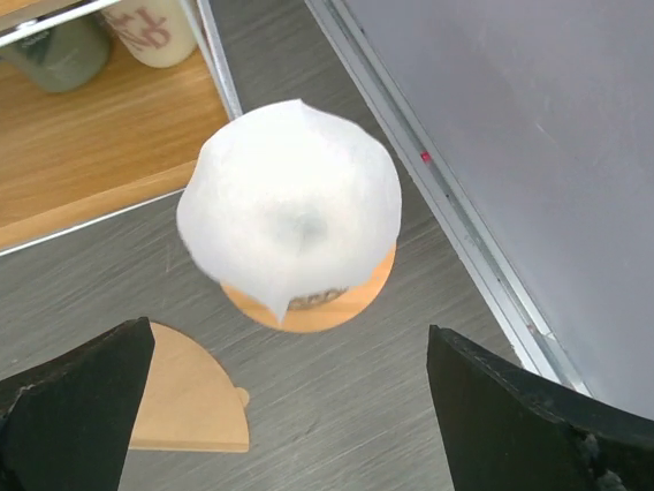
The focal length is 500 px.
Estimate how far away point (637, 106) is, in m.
0.241
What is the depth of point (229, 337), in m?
0.460
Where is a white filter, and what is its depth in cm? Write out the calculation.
Position in the image: (291, 196)
Edge pixels: (202, 149), (380, 262)
Apparent size = √((380 − 202)² + (262 − 149)²) = 211 px
Real size ≈ 10.7 cm
Depth = focal length × real size / apparent size = 500 × 10.7 / 211 = 25.4 cm
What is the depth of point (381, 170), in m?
0.245
